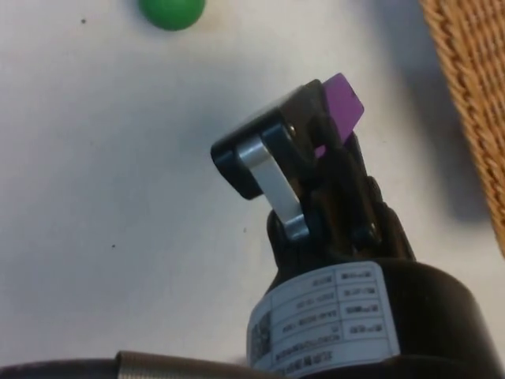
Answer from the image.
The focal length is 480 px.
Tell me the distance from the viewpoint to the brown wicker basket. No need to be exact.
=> 32 cm
